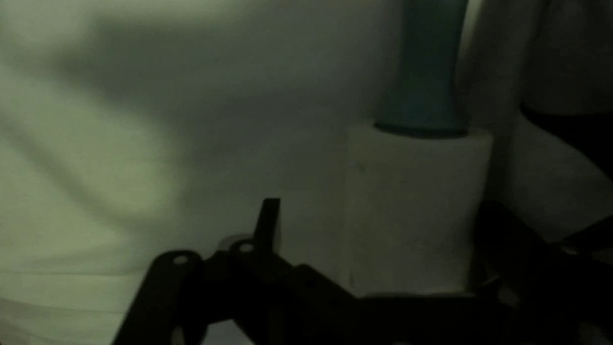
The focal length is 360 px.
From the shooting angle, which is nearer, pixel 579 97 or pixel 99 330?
pixel 579 97

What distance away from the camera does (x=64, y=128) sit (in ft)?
0.597

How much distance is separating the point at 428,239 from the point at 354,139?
0.049 m

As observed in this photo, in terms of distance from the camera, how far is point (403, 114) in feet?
0.474

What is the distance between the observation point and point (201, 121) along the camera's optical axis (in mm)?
177

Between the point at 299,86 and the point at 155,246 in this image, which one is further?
the point at 155,246

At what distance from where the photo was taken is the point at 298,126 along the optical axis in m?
0.175

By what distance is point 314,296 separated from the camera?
8.6 centimetres

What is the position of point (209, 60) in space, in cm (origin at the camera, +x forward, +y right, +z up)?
(16.7, -4.4, 5.1)

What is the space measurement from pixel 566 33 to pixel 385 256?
0.335 feet

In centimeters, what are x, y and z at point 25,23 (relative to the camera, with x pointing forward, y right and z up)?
(16.9, -13.0, 6.9)

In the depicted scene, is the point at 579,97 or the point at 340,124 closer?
the point at 579,97

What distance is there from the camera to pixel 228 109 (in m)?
0.174

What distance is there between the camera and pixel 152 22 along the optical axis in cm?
16.4

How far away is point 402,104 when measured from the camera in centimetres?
14.5

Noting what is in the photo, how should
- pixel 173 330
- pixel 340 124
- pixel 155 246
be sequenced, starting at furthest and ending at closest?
pixel 155 246 → pixel 340 124 → pixel 173 330

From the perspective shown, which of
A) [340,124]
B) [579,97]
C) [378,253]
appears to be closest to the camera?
[579,97]

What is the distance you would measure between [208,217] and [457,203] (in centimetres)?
12.2

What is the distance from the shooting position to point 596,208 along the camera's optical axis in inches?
5.08

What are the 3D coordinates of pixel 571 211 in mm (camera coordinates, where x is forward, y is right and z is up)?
(135, 98, -15)

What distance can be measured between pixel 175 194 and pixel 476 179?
5.60 inches

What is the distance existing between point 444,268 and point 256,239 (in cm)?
8.0

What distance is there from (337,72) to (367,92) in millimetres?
17
